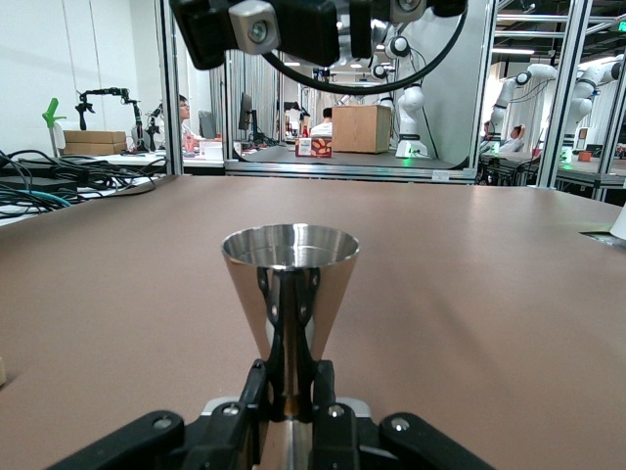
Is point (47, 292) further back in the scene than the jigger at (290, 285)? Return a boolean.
true
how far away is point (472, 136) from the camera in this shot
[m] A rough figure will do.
Roughly 1.78 m.
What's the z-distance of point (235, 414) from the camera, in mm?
Roughly 116 mm from the viewpoint.
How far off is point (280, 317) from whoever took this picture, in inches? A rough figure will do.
About 4 in.
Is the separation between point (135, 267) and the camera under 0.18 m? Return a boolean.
false
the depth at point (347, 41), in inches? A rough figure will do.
Roughly 11 in from the viewpoint.
